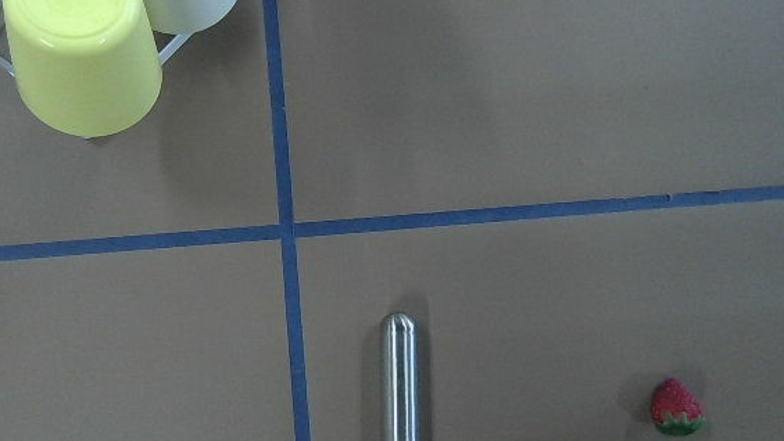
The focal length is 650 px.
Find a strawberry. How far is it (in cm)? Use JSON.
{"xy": [677, 408], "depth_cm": 41.1}
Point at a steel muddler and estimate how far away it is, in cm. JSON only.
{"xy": [401, 437], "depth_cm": 41.2}
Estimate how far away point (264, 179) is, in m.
0.434
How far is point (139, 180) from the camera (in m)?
0.430
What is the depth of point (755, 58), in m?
0.458
